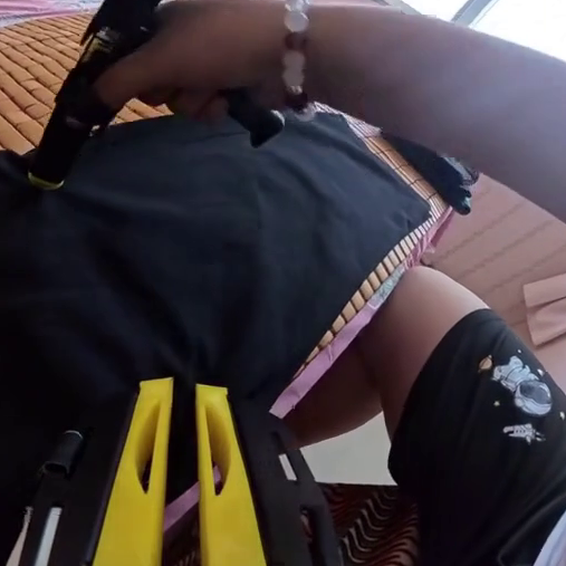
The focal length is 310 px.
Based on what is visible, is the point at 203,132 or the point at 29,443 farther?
the point at 203,132

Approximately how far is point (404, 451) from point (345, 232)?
9.34 inches

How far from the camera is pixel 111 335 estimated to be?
0.516ft

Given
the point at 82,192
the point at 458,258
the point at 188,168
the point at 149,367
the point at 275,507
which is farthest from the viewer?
the point at 458,258

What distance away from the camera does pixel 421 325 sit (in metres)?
0.37

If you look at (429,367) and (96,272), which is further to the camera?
(429,367)

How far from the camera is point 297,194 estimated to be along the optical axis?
1.115ft

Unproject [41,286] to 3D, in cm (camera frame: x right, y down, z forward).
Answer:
(-13.8, -0.7, 15.0)

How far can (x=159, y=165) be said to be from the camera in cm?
26.5

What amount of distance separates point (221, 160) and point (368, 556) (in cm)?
40.8

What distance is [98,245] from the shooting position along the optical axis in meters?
0.19

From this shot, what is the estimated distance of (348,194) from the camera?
1.340ft

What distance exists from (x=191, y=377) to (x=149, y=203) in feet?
0.46

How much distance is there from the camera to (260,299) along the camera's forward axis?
0.23 meters

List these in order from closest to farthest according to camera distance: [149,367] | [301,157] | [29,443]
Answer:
[29,443]
[149,367]
[301,157]

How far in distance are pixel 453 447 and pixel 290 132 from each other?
0.41 metres

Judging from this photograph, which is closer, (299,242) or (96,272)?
(96,272)

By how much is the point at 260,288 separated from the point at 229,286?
26 millimetres

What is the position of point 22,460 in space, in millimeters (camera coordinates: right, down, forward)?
(-124, 80, 97)

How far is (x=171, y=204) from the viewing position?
0.24m

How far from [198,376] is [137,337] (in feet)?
0.14

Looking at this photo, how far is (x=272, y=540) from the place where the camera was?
0.06 meters

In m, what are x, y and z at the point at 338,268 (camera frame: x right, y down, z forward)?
(0.054, -0.015, 0.311)
